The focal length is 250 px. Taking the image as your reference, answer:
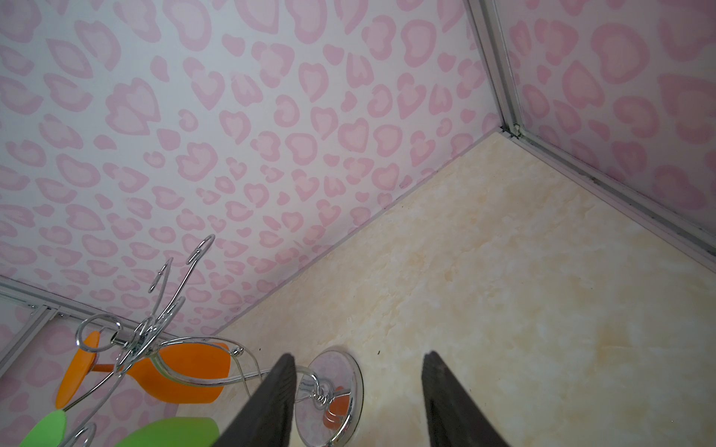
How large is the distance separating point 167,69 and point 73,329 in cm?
75.1

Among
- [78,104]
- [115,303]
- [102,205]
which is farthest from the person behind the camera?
[115,303]

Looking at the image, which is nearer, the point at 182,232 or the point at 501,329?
the point at 501,329

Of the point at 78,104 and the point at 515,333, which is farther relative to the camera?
the point at 78,104

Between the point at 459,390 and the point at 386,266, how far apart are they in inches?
18.74

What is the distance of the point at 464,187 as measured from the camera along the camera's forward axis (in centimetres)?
53.0

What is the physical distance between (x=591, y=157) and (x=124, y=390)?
126.4 centimetres

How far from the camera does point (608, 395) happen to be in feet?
0.856

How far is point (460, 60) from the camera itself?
50.1cm

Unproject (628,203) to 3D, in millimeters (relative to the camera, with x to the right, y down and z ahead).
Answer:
(420, -32, 385)

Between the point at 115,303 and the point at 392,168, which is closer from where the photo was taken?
the point at 392,168

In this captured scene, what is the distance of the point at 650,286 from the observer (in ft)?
0.936

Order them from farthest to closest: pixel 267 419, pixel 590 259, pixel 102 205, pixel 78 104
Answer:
pixel 102 205 > pixel 78 104 > pixel 590 259 > pixel 267 419

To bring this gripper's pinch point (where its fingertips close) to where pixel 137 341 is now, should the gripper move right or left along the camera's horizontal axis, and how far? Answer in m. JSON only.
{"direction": "left", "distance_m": 0.230}

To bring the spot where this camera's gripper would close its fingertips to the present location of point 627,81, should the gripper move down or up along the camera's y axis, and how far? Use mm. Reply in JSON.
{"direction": "up", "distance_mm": 217}

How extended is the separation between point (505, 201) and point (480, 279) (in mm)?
151

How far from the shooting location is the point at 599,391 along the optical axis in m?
0.267

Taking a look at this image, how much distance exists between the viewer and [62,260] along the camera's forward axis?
2.089ft

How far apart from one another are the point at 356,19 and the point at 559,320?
53.7 cm

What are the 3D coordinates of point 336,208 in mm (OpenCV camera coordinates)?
(-51, -40, 667)

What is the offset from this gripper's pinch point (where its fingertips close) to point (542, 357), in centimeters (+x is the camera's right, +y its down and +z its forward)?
(23.3, 10.3, 21.5)

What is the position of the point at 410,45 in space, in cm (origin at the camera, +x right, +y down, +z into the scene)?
(10.4, -31.9, 47.5)

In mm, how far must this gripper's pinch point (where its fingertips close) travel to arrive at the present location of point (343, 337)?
450

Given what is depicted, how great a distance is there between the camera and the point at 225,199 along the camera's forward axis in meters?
0.609

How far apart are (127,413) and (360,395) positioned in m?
0.758

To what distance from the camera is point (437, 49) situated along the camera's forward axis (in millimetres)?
485

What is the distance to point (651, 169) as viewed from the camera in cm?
34.6
